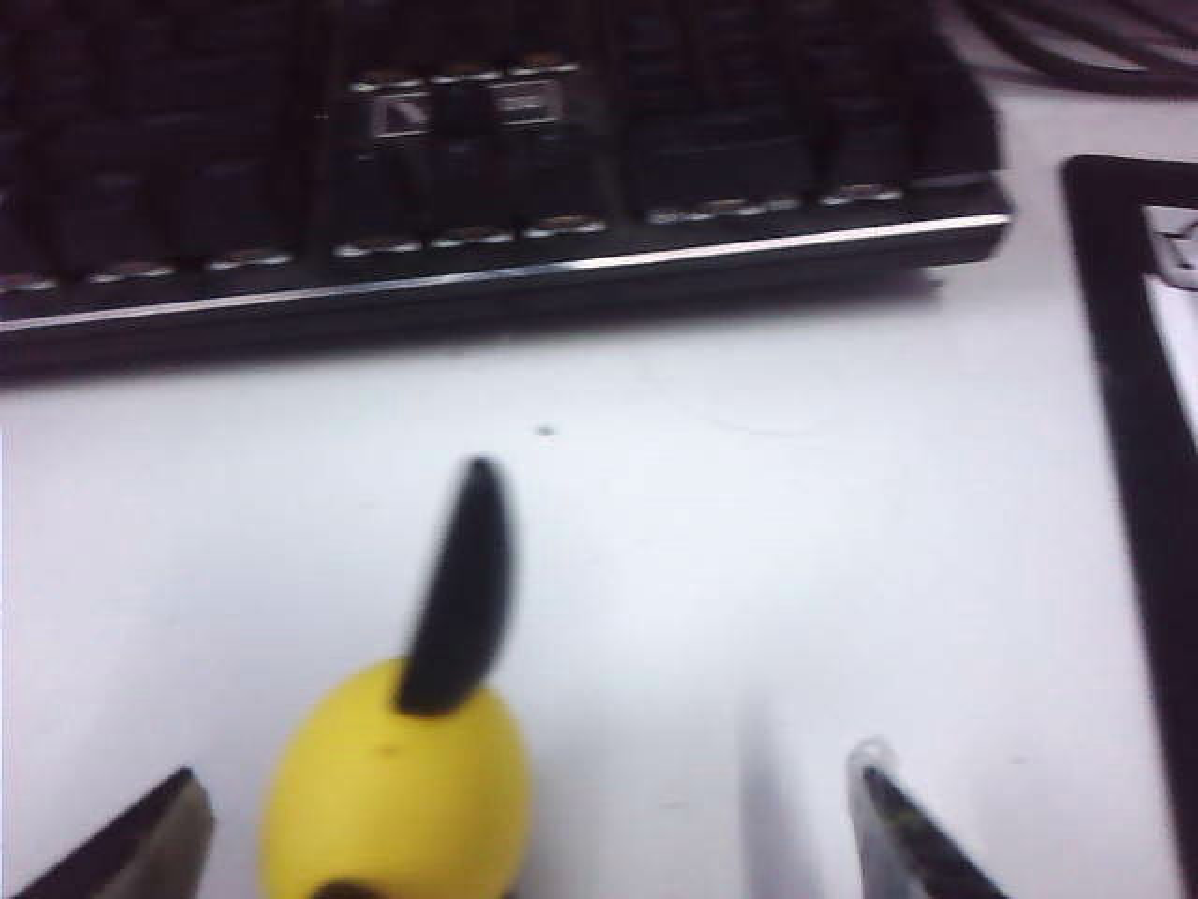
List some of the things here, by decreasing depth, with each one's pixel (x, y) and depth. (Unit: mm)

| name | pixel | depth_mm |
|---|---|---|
| black cable | [1000, 30] | 270 |
| black mouse pad | [1135, 221] | 219 |
| black keyboard | [175, 173] | 171 |
| yellow toy with black stem | [410, 778] | 87 |

